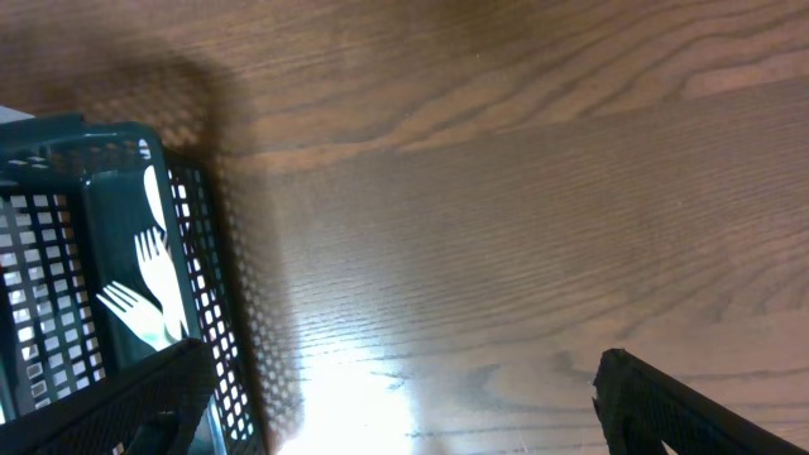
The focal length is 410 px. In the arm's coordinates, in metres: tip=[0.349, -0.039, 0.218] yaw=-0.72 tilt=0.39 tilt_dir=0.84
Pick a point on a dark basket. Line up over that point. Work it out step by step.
Dark basket: at (73, 210)
Where the gripper would land: (401, 258)
Error right in the image: about -0.248 m
Error up in the image: about 0.036 m
Image right, in the arm's axes = (cos(yaw), sin(yaw)) = (cos(-0.72), sin(-0.72)) = (0.752, -0.659)
Image up, in the arm's axes = (-sin(yaw), cos(yaw)) = (0.659, 0.752)
Move = error right * image right + error up * image up = -0.248 * (0.752, -0.659) + 0.036 * (0.659, 0.752) = (-0.163, 0.191) m
New position = tip + move = (0.349, -0.039) + (-0.163, 0.191) = (0.186, 0.152) m
Length of the move = sqrt((-0.163)^2 + 0.191^2) = 0.251 m
Lined up already (within 0.02 m)? 0.251 >= 0.02, so no
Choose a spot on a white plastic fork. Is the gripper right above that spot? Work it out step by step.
White plastic fork: at (128, 303)
Where the gripper would land: (401, 258)
Error right in the image: about -0.210 m
Error up in the image: about -0.035 m
Image right, in the arm's axes = (cos(yaw), sin(yaw)) = (cos(-0.72), sin(-0.72)) = (0.752, -0.659)
Image up, in the arm's axes = (-sin(yaw), cos(yaw)) = (0.659, 0.752)
Move = error right * image right + error up * image up = -0.210 * (0.752, -0.659) + (-0.035) * (0.659, 0.752) = (-0.181, 0.112) m
New position = tip + move = (0.349, -0.039) + (-0.181, 0.112) = (0.168, 0.073) m
Length of the move = sqrt((-0.181)^2 + 0.112^2) = 0.213 m
Lined up (within 0.02 m)? 0.213 >= 0.02, so no
